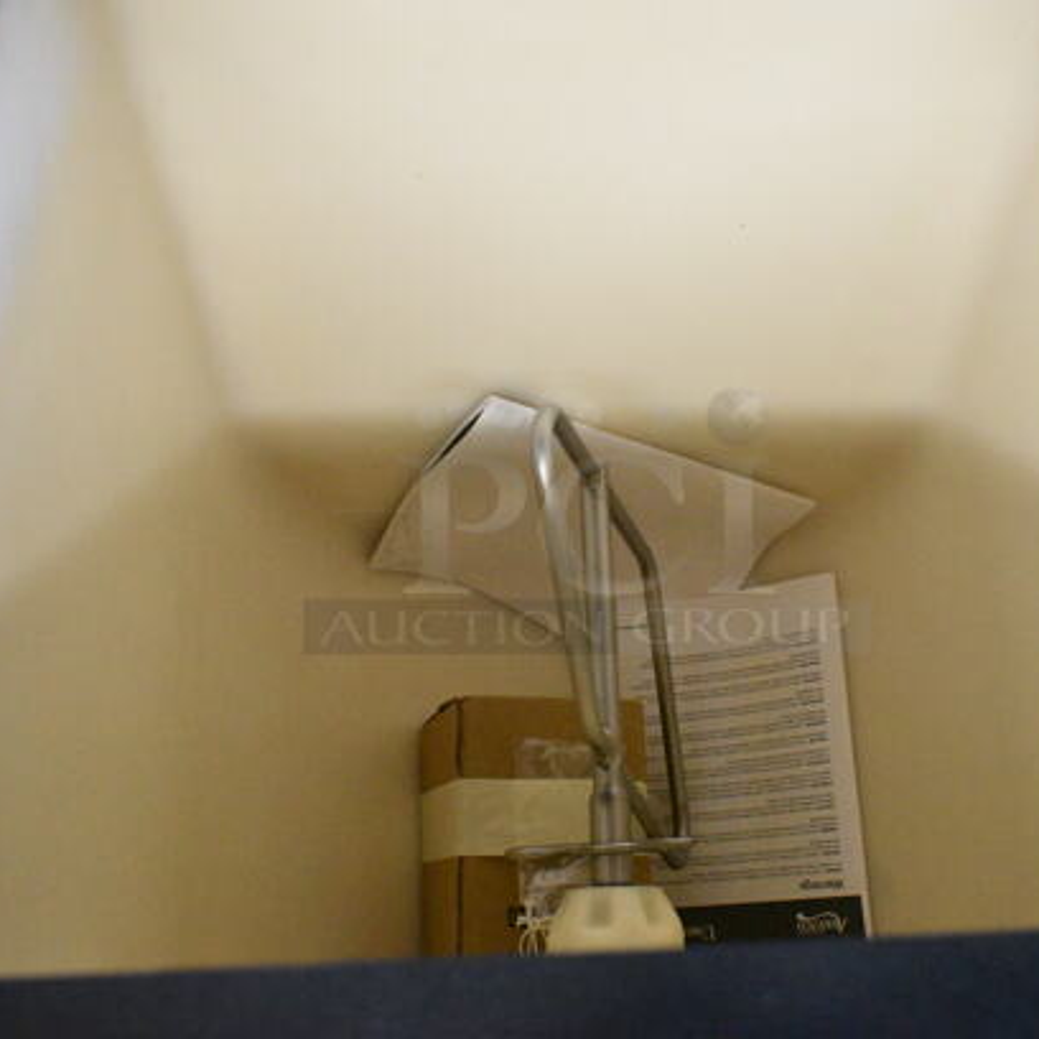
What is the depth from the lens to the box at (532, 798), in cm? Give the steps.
Edges: (510, 696), (510, 953)
Real span across the line of sight: about 13.0 cm
Span in pixels = 953 - 696 = 257 px
Focal length: about 1300 px
Depth = focal length * real span / span in pixels = 1300 * 13.0 / 257 = 65.8 cm
